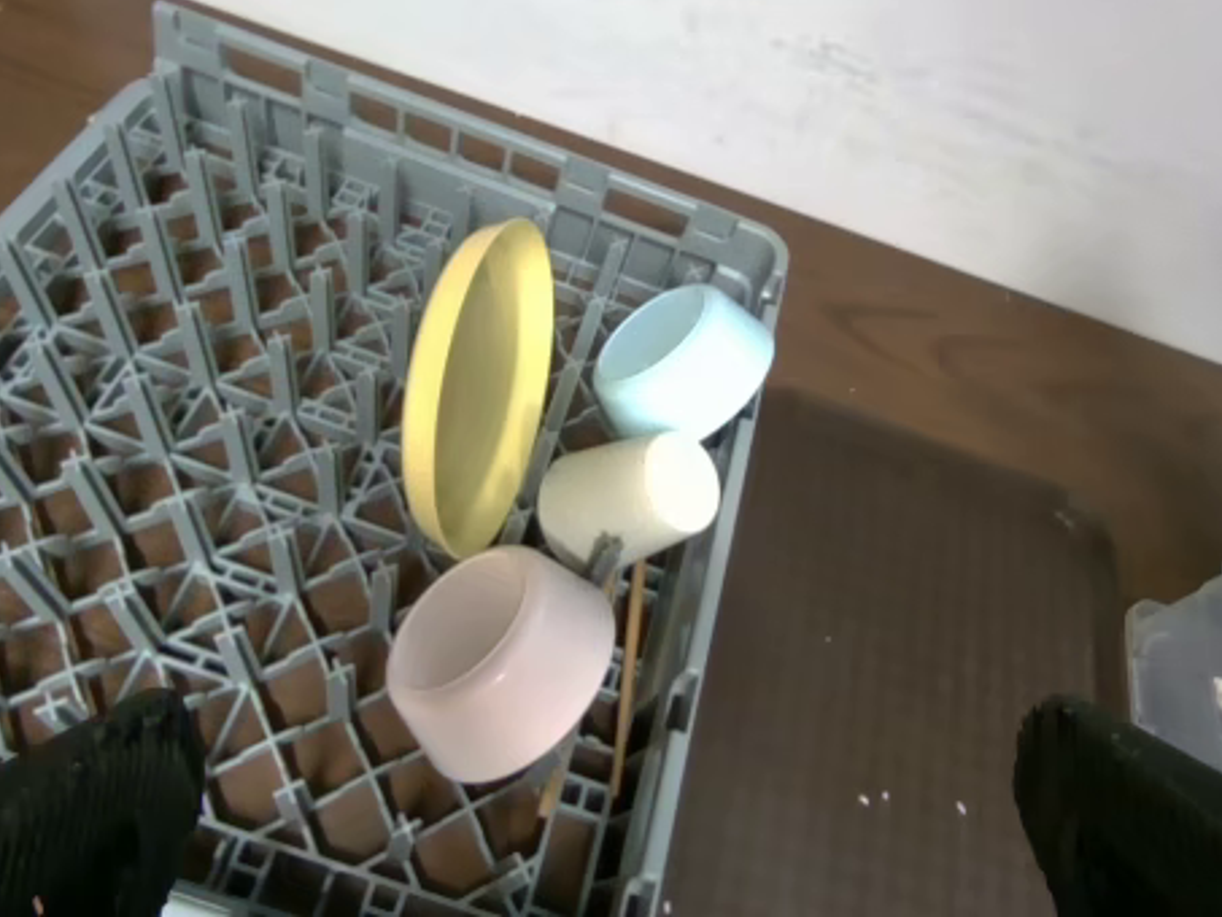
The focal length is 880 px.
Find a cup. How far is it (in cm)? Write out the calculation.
Position in the image: (500, 656)
Edge pixels: (419, 740), (581, 577)
Apparent span = √((581 - 419)² + (740 - 577)²) = 230 px
Real span ≈ 10.8 cm
Depth = focal length × real span / apparent span = 880 × 10.8 / 230 = 41.3 cm
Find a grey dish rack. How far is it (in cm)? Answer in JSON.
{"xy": [74, 513], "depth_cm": 50.1}
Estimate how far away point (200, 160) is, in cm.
61.7
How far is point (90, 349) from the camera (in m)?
0.551
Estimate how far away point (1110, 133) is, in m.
0.644
